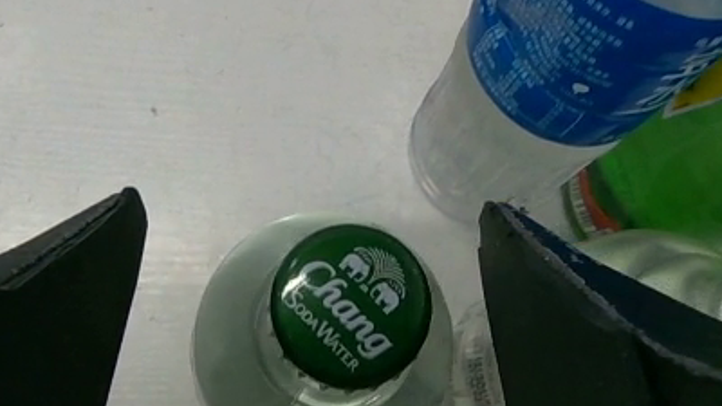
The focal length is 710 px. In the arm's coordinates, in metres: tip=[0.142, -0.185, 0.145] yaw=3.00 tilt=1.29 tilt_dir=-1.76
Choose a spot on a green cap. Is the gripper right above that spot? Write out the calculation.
Green cap: pixel (349, 289)
Where the gripper would land: (271, 315)
Gap right in the image ≈ 0.005 m
Gap up in the image ≈ -0.021 m (measured in the arm's xy plane; from this camera angle, the point appears above the landing spot)
Image right, in the arm's axes = (cos(yaw), sin(yaw)) = (cos(3.00), sin(3.00)) = (-0.990, 0.141)
Image up, in the arm's axes = (-sin(yaw), cos(yaw)) = (-0.141, -0.990)
Move = gap right · image right + gap up · image up = 0.005 · (-0.990, 0.141) + (-0.021) · (-0.141, -0.990) = (-0.002, 0.021) m
New position = tip + move = (0.142, -0.185) + (-0.002, 0.021) = (0.140, -0.164) m
Distance to move = √((-0.002)² + 0.021²) = 0.021 m
Lined up (within 0.02 m)? 0.021 ≥ 0.02, so no
